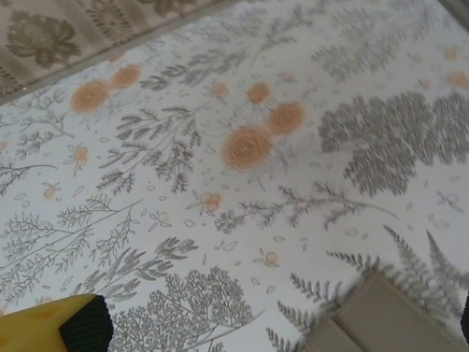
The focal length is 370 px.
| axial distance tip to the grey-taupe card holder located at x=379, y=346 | 83 mm |
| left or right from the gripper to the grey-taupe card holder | right |
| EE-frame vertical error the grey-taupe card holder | 117 mm down |
